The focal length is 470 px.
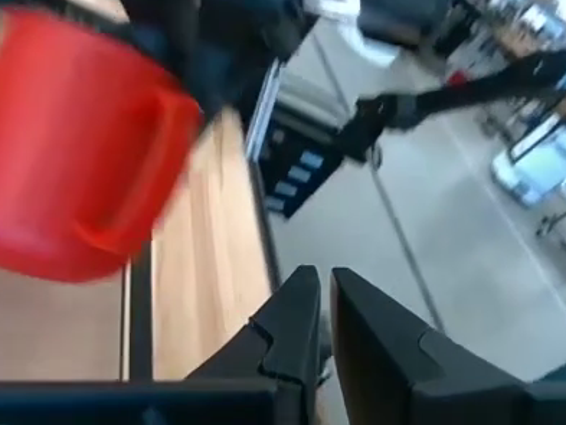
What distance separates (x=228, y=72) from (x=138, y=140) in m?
0.043

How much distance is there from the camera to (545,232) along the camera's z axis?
3.911 meters

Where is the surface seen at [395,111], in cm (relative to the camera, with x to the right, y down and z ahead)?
(19.7, -17.7, 81.7)

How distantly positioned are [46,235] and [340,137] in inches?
29.08

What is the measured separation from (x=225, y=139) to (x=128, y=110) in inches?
20.19

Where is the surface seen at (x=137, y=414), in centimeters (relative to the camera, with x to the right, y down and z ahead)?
(-1.1, 1.5, 3.5)

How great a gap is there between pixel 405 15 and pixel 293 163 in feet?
2.159

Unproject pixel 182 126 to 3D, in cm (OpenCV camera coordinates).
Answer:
(-3.8, -3.2, 17.4)

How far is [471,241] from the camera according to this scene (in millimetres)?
3032

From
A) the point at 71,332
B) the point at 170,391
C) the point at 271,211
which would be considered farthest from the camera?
the point at 271,211

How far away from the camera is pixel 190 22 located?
17.8 centimetres

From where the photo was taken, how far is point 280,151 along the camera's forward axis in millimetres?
813

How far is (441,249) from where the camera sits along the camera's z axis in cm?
271.5

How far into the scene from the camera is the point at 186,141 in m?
0.178

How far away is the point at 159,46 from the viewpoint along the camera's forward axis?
0.593 ft

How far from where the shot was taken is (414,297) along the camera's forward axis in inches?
87.72

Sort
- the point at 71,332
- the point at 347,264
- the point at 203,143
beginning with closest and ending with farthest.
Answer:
1. the point at 71,332
2. the point at 203,143
3. the point at 347,264

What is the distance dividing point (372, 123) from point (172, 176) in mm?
702

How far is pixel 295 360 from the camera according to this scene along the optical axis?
6.3 cm

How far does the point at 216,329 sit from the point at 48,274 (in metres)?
0.299

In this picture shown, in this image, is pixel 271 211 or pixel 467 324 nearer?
pixel 271 211

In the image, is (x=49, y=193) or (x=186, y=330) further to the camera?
(x=186, y=330)

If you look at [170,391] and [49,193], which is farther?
[49,193]
